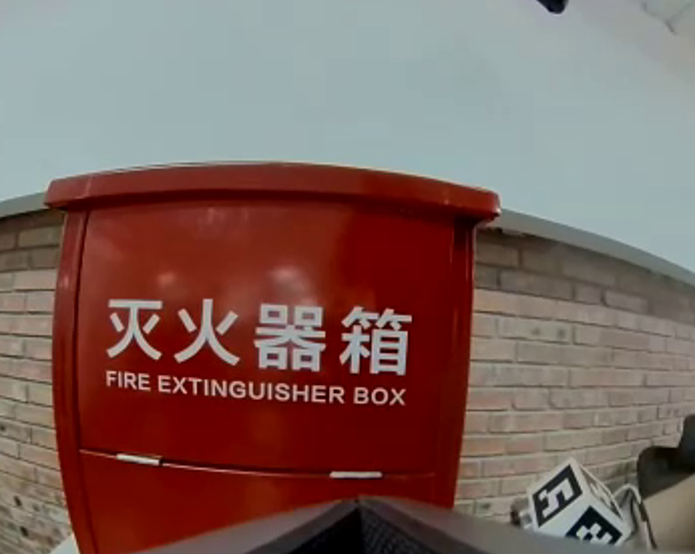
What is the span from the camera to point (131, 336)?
0.19m

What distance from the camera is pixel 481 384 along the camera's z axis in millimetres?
635

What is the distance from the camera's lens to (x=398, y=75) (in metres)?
0.58

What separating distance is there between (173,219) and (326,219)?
0.11 meters

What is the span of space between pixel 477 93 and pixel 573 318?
1.917ft

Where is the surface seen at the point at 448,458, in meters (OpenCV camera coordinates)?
(0.077, 0.134, 0.192)

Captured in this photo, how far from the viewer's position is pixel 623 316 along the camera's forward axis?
0.70 m

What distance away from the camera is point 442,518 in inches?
2.95

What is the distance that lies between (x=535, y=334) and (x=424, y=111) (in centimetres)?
55.7

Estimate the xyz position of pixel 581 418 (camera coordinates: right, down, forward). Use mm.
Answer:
(650, 359, 642)

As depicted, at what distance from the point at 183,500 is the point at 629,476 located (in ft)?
4.09

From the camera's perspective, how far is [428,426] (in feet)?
0.64

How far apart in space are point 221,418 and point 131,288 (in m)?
0.12

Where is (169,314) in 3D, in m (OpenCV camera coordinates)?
(-0.124, 0.022, 0.195)

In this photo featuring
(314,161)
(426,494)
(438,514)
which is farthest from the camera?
(314,161)

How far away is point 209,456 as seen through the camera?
0.590 feet

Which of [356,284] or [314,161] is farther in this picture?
[314,161]

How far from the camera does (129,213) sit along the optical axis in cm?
20.6

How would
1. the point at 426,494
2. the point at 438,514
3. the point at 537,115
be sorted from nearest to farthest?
the point at 438,514
the point at 426,494
the point at 537,115

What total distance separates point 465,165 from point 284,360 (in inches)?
20.88

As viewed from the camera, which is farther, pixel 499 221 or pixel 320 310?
pixel 499 221

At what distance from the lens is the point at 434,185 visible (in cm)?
21.0
